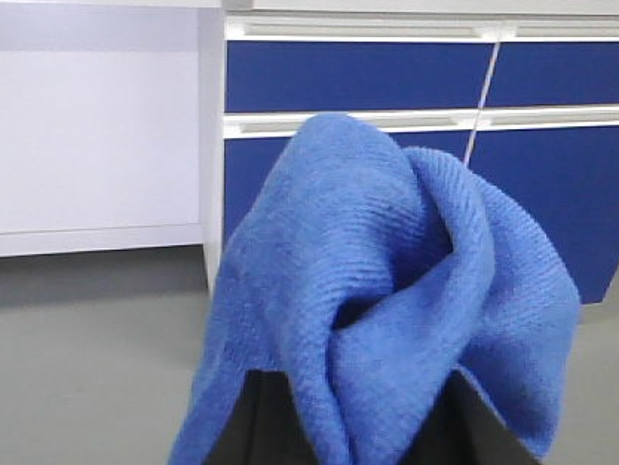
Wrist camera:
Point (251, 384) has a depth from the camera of 0.1 m.
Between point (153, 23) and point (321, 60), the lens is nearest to point (321, 60).
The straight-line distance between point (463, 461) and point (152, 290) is 1.5 m.
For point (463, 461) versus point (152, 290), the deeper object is point (152, 290).
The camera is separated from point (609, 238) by 1.4 m.
